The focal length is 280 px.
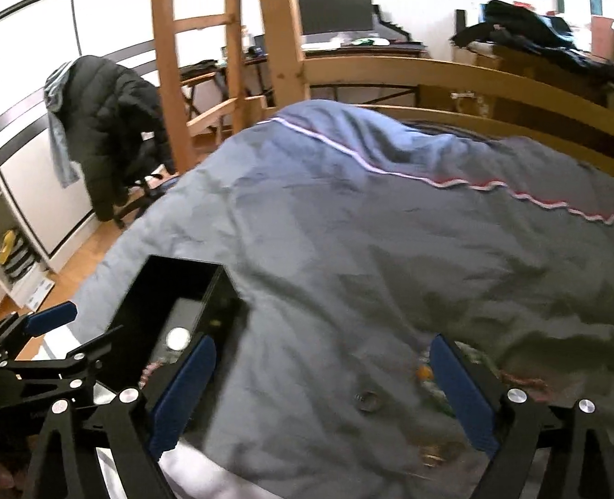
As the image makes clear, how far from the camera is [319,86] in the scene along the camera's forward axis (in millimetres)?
1761

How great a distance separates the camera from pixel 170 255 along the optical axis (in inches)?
14.86

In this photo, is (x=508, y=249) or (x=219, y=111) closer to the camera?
(x=508, y=249)

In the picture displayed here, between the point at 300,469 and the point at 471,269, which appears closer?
the point at 300,469

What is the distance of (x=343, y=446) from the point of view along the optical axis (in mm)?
203

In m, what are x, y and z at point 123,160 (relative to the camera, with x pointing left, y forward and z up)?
(0.905, 1.133, 0.444)

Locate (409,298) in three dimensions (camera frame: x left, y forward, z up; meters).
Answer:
(-0.111, 0.290, -0.053)

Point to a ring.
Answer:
(366, 399)

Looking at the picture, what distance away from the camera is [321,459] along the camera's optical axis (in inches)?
7.72

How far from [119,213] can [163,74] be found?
1400 mm

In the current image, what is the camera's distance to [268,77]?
181.5cm

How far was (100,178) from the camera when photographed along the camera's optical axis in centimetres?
106.3

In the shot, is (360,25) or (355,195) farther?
(360,25)

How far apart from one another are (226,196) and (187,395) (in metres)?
0.357

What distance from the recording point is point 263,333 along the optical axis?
29.8cm

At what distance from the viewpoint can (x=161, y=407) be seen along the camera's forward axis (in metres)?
0.067

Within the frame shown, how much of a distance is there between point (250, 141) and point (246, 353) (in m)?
0.360

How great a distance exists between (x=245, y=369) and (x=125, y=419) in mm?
228
